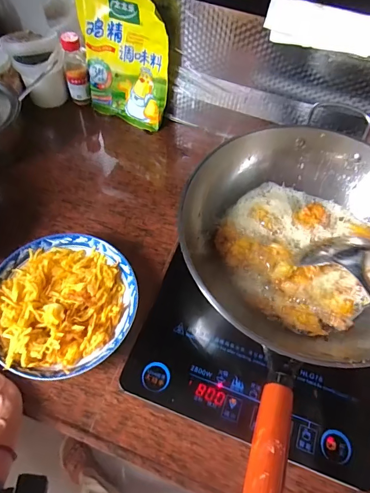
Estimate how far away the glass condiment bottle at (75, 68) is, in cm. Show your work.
Opposite edges: (70, 31), (80, 105)
Physical span ~ 14.5 cm
Apparent span = sqrt((80 - 70)**2 + (105 - 31)**2) = 75 px
Focal length ~ 360 px
Depth = focal length * physical span / apparent span = 360 * 14.5 / 75 = 69.6 cm
